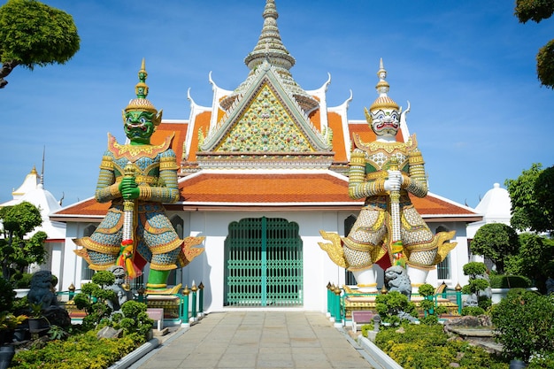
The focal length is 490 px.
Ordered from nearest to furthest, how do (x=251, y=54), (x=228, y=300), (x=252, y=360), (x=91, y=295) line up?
(x=252, y=360)
(x=91, y=295)
(x=228, y=300)
(x=251, y=54)

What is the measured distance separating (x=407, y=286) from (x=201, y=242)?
526cm

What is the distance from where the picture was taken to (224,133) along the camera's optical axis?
16.1 meters

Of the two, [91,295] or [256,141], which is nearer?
[91,295]

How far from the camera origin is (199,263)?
14.0 meters

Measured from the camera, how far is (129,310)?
28.6 feet

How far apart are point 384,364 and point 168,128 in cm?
1712

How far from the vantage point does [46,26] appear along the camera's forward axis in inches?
344

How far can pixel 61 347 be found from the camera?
304 inches

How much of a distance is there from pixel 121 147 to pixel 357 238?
6.32 metres

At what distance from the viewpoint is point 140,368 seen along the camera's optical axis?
7.27 meters

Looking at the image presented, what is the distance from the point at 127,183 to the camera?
11445 mm

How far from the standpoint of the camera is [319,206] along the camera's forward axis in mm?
13781

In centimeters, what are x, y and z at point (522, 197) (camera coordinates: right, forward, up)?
(798, 1608, -43)

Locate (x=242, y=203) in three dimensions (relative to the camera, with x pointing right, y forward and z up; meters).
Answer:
(-0.95, 13.74, -0.54)

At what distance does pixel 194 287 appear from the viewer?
38.9ft

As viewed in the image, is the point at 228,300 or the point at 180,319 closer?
the point at 180,319

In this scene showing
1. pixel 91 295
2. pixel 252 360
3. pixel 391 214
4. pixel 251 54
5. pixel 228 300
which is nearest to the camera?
pixel 252 360

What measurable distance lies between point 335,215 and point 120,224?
5.99 meters

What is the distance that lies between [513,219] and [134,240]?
11863mm

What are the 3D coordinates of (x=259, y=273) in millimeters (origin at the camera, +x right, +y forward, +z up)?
(-503, 14422, -2605)

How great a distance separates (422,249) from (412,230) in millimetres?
476

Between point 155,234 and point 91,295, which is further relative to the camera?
point 155,234
